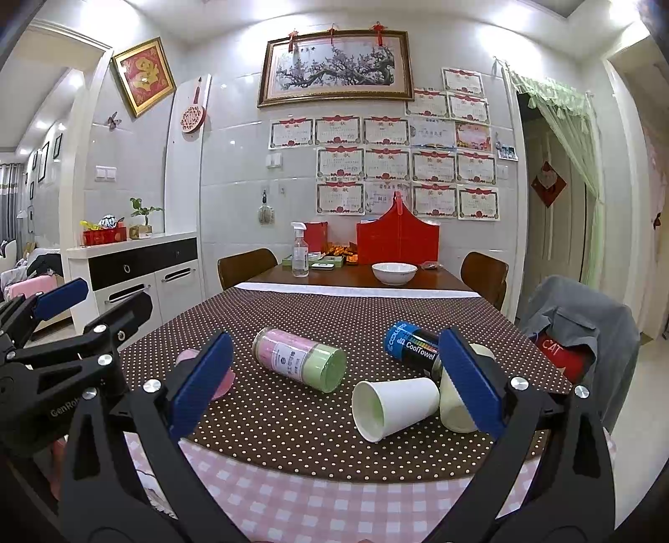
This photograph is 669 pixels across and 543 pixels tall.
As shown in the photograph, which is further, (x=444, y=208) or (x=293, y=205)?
(x=293, y=205)

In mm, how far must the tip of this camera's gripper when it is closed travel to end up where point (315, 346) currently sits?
239

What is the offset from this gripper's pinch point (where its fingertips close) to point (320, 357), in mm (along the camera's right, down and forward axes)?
(-23, 99, 200)

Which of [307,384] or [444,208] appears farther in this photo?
[444,208]

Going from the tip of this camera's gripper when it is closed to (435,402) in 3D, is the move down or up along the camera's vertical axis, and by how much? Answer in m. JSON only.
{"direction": "down", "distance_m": 0.136}

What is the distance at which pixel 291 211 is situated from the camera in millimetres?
1527

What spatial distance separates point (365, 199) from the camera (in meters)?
1.458

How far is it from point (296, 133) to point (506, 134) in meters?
1.351

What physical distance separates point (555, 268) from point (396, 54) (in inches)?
86.57

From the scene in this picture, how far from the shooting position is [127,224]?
1125 mm

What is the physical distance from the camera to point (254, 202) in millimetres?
1550

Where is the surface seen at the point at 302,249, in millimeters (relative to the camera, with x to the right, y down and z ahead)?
(-136, -32, 1041)

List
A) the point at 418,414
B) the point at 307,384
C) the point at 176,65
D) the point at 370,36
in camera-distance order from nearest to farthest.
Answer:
the point at 418,414 < the point at 307,384 < the point at 370,36 < the point at 176,65

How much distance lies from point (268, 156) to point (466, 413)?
160.8 centimetres

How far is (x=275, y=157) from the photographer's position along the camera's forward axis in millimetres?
1487

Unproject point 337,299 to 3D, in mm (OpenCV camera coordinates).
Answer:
(3, 124, 760)

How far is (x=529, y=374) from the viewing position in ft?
1.026

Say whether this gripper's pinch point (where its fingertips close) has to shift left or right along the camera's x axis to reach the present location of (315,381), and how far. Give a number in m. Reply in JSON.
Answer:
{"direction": "left", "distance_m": 0.029}

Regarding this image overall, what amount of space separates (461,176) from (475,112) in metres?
0.455

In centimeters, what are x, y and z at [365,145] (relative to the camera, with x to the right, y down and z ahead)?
(17.3, -65.2, 140.8)

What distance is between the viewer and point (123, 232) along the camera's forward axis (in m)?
1.030

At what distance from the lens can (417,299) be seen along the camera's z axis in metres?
0.741

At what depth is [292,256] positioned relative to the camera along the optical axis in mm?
1054

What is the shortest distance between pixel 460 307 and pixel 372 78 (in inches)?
55.89

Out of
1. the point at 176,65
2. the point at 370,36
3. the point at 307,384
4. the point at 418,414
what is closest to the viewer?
the point at 418,414

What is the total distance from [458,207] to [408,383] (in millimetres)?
1366

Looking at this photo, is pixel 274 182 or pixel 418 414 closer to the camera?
pixel 418 414
